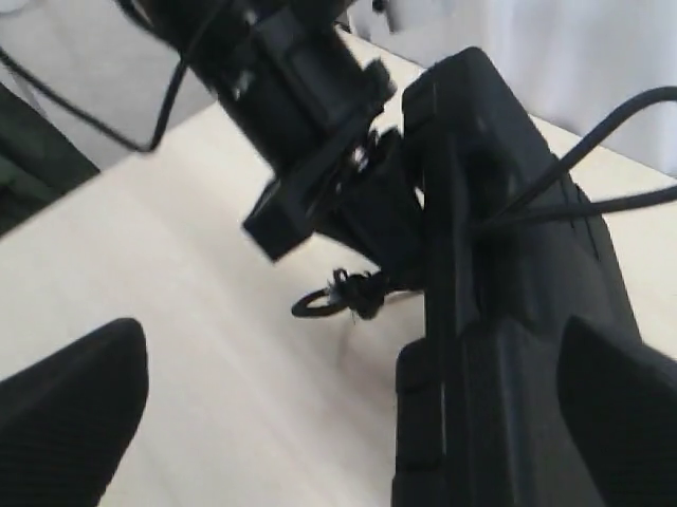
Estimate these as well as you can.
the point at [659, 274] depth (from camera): 43.8 cm
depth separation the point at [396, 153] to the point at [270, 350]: 16.7 cm
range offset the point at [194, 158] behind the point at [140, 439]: 51.1 cm
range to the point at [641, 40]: 44.2 cm
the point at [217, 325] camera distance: 46.1 cm
